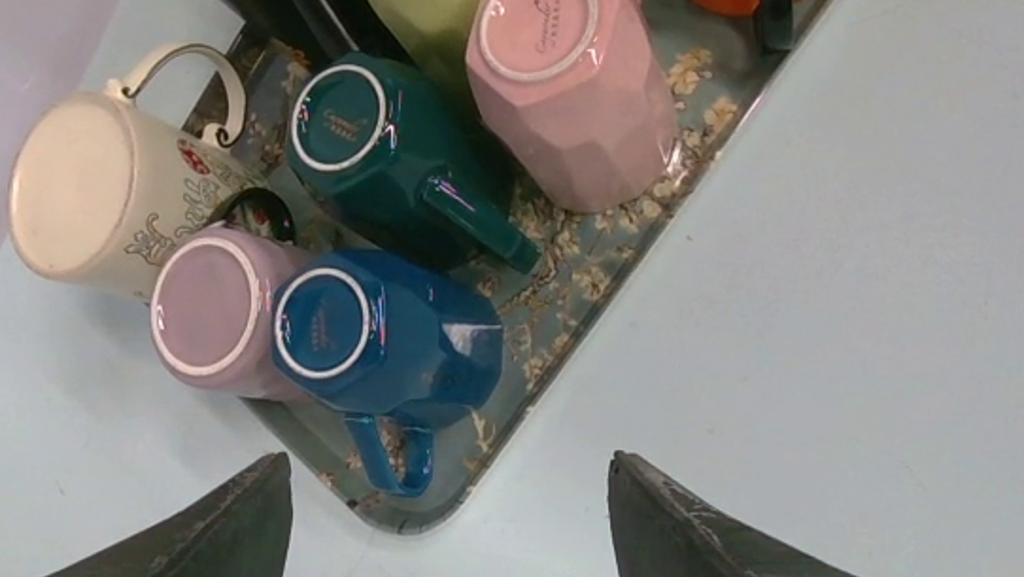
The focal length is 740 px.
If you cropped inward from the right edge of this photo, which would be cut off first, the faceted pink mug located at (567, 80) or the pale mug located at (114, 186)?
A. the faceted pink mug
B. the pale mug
A. the faceted pink mug

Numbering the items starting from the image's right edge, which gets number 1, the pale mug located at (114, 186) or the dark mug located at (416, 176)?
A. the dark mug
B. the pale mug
A. the dark mug

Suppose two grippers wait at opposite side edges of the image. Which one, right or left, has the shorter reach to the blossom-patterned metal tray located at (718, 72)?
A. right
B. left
A. right

